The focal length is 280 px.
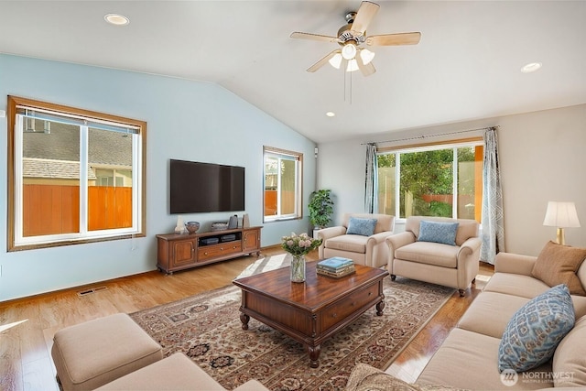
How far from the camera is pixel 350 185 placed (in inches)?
248

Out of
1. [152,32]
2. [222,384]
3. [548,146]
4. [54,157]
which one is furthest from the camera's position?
[548,146]

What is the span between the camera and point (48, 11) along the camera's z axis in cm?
229

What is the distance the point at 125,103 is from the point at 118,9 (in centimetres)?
166

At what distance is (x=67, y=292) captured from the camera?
10.9ft

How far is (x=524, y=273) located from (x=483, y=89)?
252 cm

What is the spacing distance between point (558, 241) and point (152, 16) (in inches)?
197

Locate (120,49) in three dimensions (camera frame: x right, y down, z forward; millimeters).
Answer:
(-1947, -1642, 3109)

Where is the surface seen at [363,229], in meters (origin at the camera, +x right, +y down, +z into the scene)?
(1.16, 0.56, 4.58)

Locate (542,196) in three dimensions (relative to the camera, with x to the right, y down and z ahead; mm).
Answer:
(3754, 14, 4148)

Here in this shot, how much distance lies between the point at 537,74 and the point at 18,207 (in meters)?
6.29

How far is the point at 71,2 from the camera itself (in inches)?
87.5

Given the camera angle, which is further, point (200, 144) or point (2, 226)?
point (200, 144)

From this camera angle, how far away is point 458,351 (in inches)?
55.5

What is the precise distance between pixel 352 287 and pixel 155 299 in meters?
2.27

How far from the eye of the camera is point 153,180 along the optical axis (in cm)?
412

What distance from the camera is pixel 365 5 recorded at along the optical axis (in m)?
2.10

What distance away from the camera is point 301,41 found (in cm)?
331

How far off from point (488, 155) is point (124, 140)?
5.65 m

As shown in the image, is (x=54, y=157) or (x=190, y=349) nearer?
(x=190, y=349)

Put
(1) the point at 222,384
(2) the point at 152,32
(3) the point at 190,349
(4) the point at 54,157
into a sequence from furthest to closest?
(4) the point at 54,157 → (2) the point at 152,32 → (3) the point at 190,349 → (1) the point at 222,384

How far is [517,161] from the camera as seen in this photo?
434 cm

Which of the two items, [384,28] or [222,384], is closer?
[222,384]
